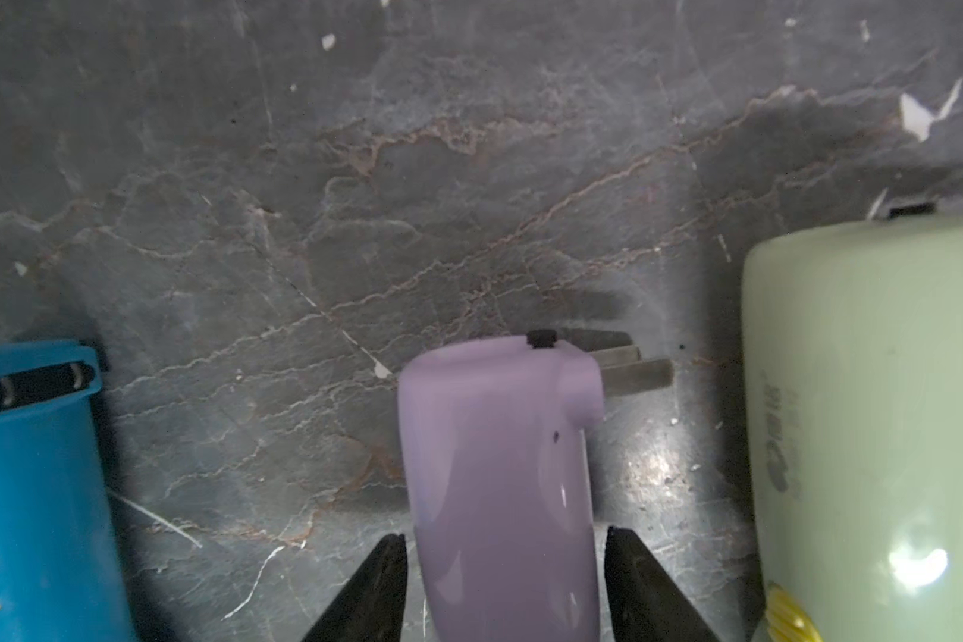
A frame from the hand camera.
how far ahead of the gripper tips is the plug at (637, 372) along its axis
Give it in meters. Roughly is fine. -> 0.02
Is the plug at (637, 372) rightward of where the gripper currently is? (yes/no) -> yes
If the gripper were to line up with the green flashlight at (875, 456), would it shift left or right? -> right
